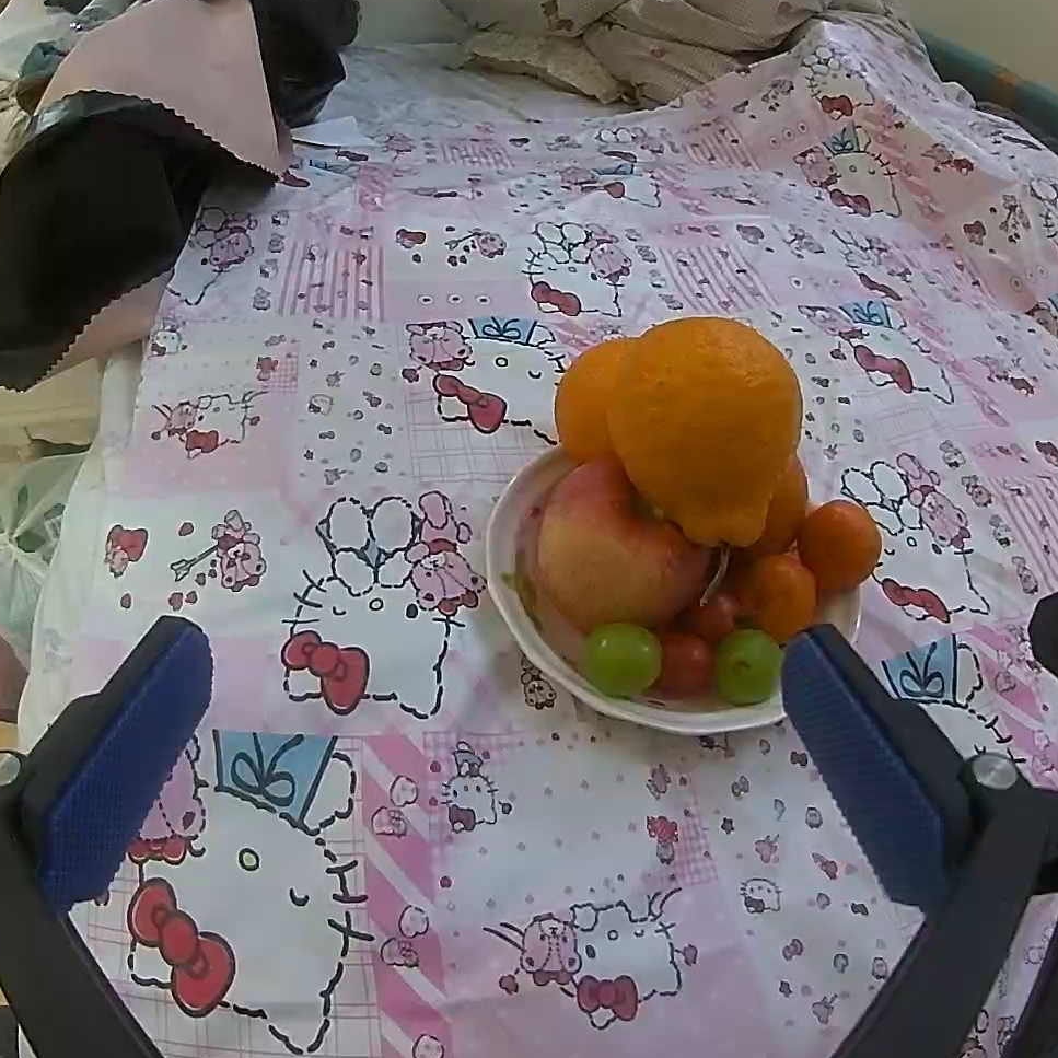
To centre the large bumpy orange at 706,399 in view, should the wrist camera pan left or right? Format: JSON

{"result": "right"}

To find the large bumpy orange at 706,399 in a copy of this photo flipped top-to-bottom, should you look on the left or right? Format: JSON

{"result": "right"}

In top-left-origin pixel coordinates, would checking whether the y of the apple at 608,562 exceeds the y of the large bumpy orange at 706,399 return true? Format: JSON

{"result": "yes"}

